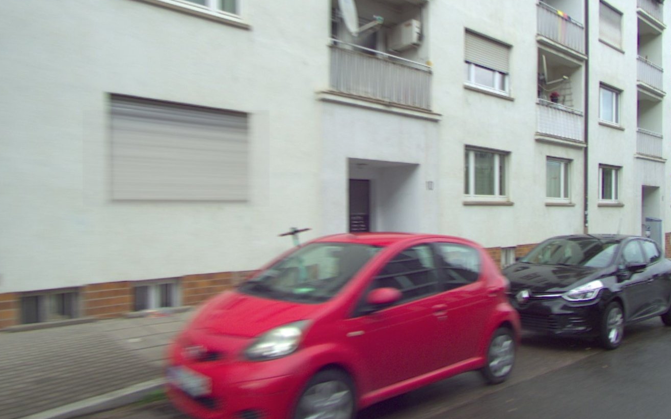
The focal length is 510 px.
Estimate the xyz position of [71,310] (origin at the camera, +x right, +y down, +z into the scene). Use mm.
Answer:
(-3491, 1287, 6613)

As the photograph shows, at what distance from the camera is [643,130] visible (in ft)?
65.6

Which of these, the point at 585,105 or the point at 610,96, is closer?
the point at 585,105

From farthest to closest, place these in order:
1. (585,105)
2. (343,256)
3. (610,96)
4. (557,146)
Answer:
(610,96) → (585,105) → (557,146) → (343,256)

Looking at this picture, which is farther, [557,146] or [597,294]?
[557,146]

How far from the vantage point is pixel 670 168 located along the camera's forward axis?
22.2 metres

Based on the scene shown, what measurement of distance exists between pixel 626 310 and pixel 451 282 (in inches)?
145

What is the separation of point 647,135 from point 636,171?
177 cm

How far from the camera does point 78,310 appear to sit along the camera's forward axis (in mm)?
6711

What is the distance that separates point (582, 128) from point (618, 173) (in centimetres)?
360

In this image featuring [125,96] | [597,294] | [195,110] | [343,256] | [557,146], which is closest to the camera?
[343,256]

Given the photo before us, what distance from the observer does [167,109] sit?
753 cm

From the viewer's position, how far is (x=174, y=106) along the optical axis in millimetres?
7603

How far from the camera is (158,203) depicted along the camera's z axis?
732 cm

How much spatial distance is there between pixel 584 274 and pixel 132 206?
614 cm

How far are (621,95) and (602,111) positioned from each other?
6.73ft

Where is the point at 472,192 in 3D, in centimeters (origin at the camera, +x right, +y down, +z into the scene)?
(345, -41, 1280)

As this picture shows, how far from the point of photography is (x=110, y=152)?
23.3ft

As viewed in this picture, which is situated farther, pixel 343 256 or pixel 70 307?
pixel 70 307

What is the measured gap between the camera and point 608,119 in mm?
18088

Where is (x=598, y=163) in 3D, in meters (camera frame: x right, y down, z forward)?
(8.90, -1.48, 17.29)

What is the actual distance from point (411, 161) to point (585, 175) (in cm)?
863

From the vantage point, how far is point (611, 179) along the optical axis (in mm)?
18970
